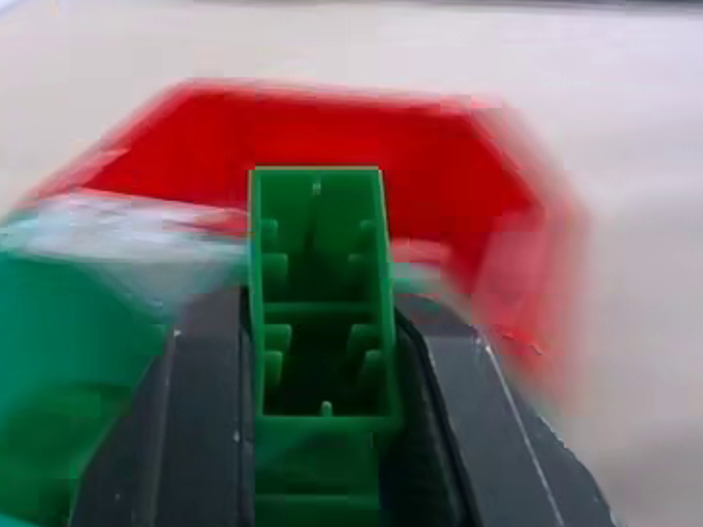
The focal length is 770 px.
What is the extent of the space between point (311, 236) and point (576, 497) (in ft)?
0.15

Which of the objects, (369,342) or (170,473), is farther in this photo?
(369,342)

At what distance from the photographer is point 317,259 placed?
9.8 cm

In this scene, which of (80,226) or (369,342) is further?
(80,226)

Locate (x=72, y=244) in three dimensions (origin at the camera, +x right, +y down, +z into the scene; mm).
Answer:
(-90, -6, 237)

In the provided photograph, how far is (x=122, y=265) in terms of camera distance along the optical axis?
0.23 meters

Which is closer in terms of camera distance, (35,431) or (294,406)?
(294,406)

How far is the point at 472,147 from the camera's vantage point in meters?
0.31

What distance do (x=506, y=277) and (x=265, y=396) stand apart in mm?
191

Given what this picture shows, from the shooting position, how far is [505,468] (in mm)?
65

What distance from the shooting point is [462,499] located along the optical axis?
0.208 ft

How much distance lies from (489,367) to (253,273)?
0.099 feet

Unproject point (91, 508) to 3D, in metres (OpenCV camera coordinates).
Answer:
(-0.021, 0.020, 0.060)

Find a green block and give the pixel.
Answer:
(317,294)

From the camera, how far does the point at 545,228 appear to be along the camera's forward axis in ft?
0.97

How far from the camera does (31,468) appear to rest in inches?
8.53

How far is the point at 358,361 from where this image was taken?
0.08m
